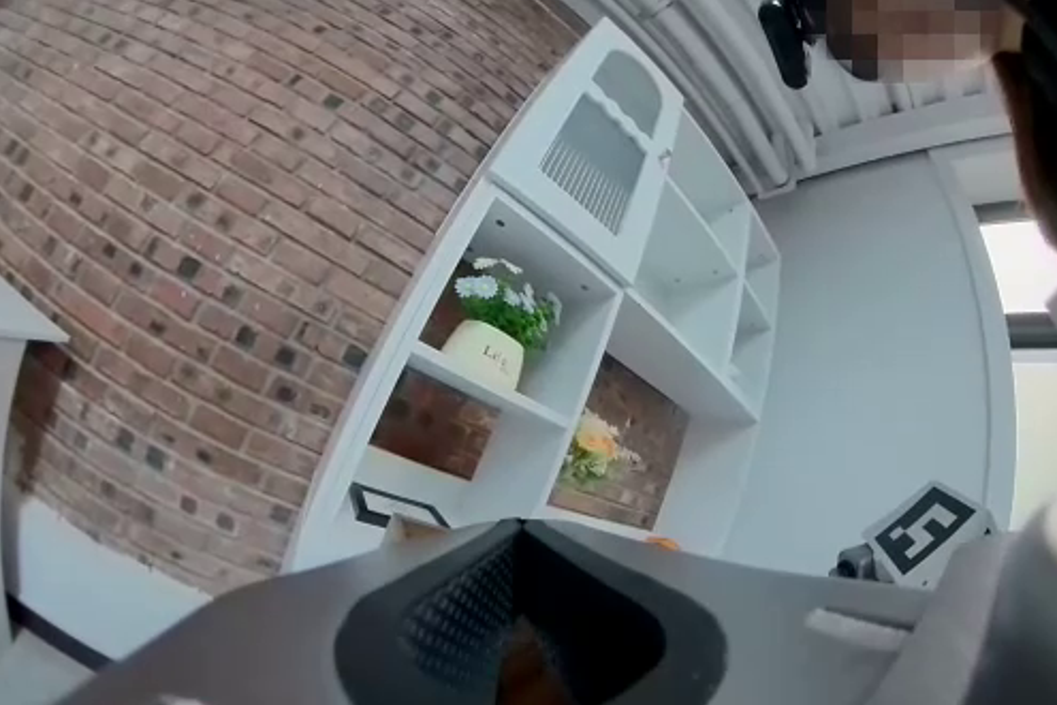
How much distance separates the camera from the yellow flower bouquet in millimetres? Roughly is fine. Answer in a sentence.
In camera coordinates, the yellow flower bouquet has a depth of 544 mm.

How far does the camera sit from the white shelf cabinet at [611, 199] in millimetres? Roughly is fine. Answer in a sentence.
Along the camera's viewing axis, the white shelf cabinet at [611, 199] is 522 mm out.

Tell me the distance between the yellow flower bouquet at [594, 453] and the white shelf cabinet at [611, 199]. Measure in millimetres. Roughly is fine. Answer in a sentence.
The yellow flower bouquet at [594, 453] and the white shelf cabinet at [611, 199] sit about 450 mm from each other.

